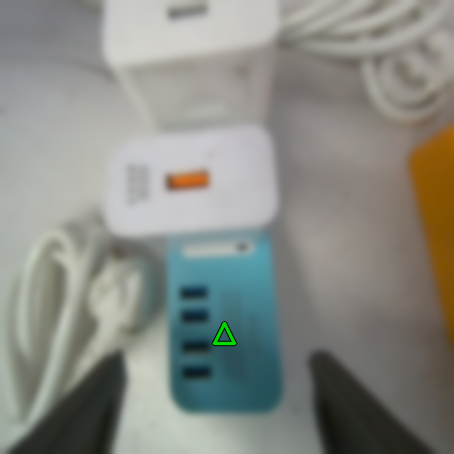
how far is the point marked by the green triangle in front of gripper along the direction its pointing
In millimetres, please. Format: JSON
{"answer_mm": 17}
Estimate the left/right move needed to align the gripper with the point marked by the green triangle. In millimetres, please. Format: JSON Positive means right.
{"right_mm": 4}
